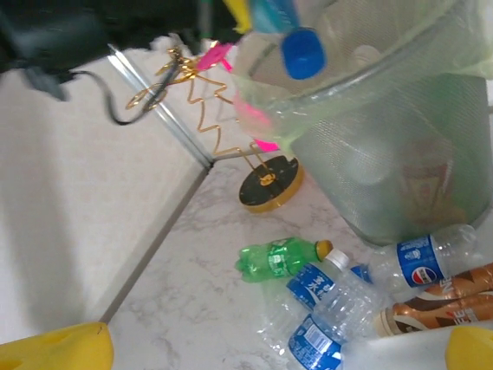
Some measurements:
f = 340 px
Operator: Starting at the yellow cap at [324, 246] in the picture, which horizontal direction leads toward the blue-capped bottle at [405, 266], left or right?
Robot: right
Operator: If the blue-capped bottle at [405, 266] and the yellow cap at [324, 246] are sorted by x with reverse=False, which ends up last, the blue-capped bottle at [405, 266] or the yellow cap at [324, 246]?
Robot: the blue-capped bottle
